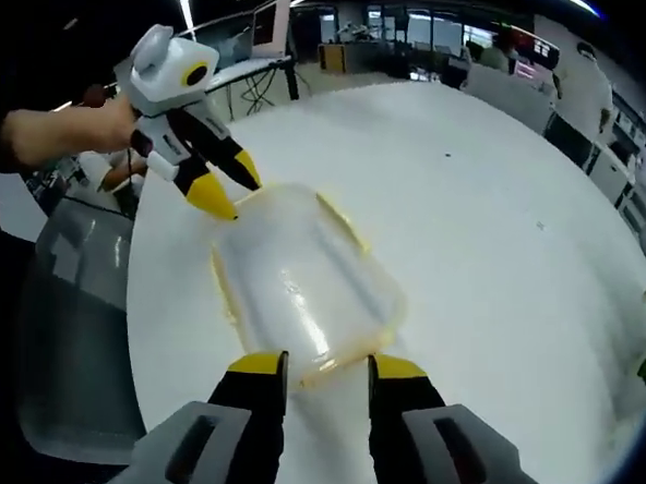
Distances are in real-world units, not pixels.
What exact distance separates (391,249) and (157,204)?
1.426 feet

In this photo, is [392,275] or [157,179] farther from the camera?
[157,179]

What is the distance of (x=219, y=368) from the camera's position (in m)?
0.185

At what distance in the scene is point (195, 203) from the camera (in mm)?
166

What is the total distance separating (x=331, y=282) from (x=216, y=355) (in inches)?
5.56

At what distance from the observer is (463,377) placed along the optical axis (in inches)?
6.12

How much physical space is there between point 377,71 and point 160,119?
5282mm

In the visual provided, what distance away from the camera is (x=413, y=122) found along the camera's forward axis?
18.10 inches

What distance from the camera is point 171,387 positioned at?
17.0 centimetres

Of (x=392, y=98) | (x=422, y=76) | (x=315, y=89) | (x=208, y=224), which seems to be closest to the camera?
(x=208, y=224)

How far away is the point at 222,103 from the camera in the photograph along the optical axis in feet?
8.192

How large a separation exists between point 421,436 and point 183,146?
23.1 centimetres

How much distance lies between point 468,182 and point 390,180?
0.137 m

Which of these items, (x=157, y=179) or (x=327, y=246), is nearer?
(x=327, y=246)

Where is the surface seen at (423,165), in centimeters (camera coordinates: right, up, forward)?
(16.8, 13.0, 34.6)

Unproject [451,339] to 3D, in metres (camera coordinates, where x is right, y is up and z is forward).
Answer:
(0.122, -0.091, 0.180)

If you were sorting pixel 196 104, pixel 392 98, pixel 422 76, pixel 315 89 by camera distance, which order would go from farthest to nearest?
pixel 422 76
pixel 315 89
pixel 392 98
pixel 196 104

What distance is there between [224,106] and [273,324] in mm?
3253

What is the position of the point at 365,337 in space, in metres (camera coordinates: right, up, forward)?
(0.038, -0.086, 0.195)

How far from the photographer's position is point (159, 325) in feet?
0.712

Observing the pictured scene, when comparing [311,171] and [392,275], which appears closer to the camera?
[392,275]

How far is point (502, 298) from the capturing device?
0.195 metres

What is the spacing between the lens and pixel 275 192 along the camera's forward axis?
1.095 feet
